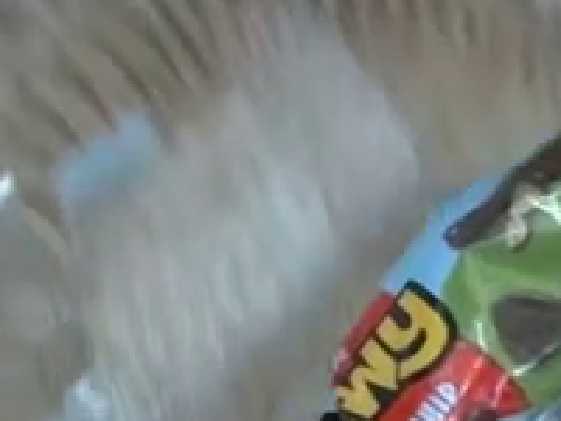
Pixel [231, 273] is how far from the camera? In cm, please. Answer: Maybe 33.7 cm.
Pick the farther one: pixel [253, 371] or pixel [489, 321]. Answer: That would be pixel [253, 371].
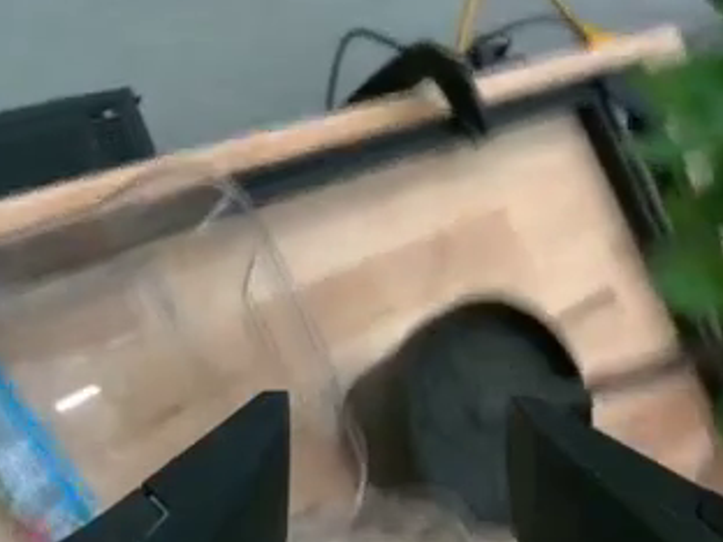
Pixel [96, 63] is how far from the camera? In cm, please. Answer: Maybe 129.1 cm.
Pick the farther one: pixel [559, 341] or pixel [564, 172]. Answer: That would be pixel [564, 172].
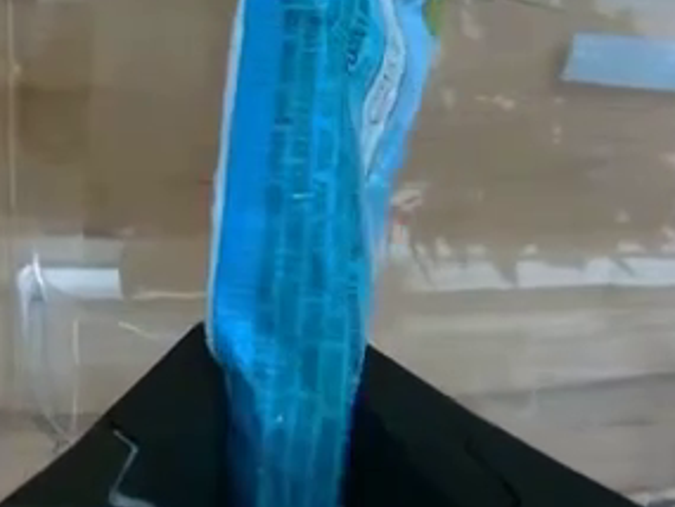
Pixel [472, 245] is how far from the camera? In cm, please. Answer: Maybe 16.8 cm.
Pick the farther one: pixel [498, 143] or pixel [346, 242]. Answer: That would be pixel [498, 143].
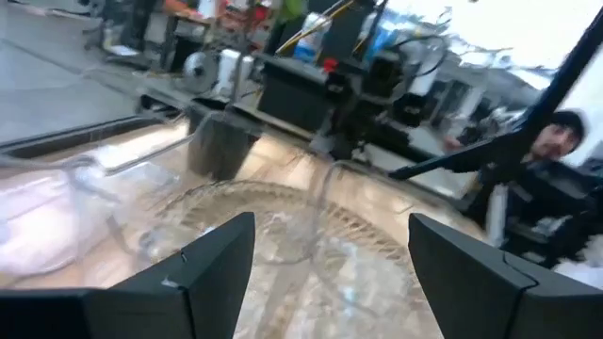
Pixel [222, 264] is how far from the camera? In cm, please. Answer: Maybe 7.4 cm.
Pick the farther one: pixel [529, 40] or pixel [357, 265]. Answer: That would be pixel [529, 40].
